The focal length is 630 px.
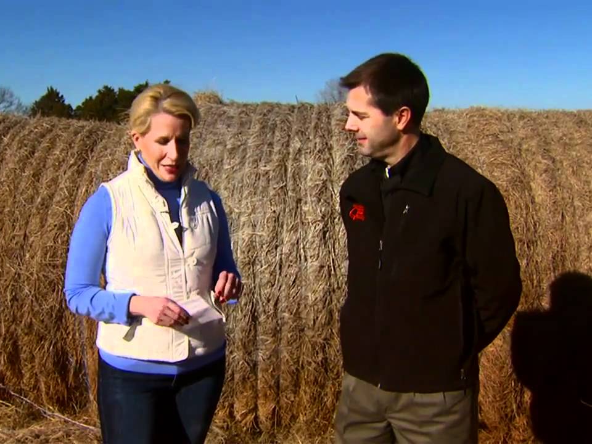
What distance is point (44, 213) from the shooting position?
13.8 feet

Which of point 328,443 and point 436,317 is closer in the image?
point 436,317

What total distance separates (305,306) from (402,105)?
198 cm

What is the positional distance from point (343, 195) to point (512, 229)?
185 centimetres

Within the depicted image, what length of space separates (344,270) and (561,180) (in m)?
1.52

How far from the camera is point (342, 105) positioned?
15.5ft

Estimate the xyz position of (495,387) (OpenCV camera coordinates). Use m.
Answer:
(1.19, 0.98, 3.78)

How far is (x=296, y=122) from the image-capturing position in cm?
448

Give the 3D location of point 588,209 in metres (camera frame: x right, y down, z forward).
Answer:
(1.81, -0.07, 3.95)

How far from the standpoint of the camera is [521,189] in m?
4.00

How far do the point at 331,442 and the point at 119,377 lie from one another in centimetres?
214

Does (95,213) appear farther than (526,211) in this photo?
No

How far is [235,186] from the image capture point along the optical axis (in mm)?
4132

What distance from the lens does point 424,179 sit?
214 centimetres

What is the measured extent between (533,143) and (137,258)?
10.0 ft

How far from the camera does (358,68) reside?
219 centimetres

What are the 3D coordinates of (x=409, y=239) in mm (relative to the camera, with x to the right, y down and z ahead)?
(384, 59, 2142)

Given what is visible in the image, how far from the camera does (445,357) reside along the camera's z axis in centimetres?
214

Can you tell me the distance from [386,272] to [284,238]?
1.78 metres

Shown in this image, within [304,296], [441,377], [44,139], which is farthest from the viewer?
[44,139]

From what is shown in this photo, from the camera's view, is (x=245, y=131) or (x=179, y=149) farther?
(x=245, y=131)

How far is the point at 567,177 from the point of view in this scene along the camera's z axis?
161 inches

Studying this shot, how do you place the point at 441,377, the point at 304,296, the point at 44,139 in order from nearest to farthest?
the point at 441,377
the point at 304,296
the point at 44,139
